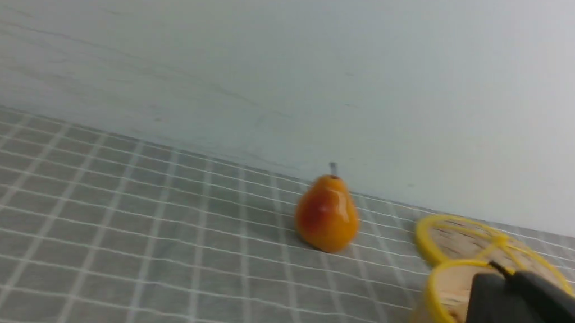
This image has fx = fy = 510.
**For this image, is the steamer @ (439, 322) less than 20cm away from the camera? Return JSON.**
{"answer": false}

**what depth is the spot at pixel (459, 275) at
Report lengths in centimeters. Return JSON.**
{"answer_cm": 55}

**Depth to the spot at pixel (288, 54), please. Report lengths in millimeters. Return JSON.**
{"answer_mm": 699}

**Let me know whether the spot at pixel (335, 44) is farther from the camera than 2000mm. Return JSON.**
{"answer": false}

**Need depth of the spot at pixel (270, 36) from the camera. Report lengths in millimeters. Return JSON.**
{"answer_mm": 684}

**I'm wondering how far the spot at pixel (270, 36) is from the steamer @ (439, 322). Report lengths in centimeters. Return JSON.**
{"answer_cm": 42}

